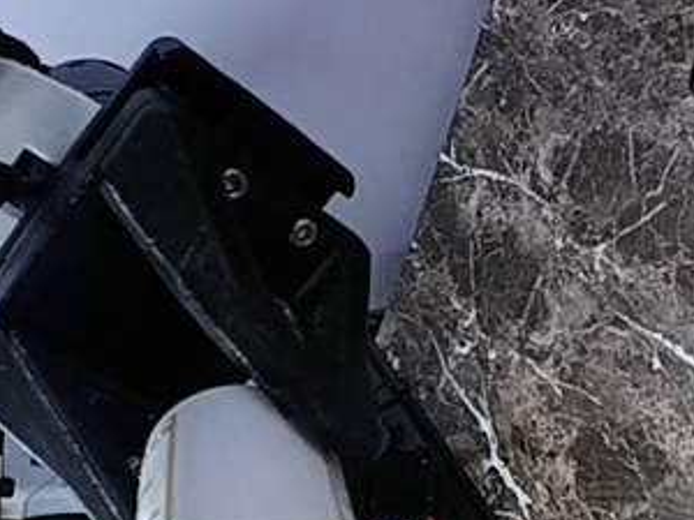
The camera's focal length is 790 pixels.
Query: dist the spot at pixel (114, 278) to the spot at pixel (445, 507), in centimeters? Digits only.
Result: 48.4
Query: the depth at the spot at pixel (33, 82), in centimeters? Digits only.
Result: 17.1
Query: The spot at pixel (112, 38) is how far from the camera, in centimeters? Digits only.
Result: 60.2
Query: Check if the spot at pixel (211, 486) is closer to camera than the spot at pixel (510, 56).
Result: yes
Query: Please tell me the depth of the spot at pixel (315, 299) as seen from the camera. [centimeters] Digits only.
Result: 17.4
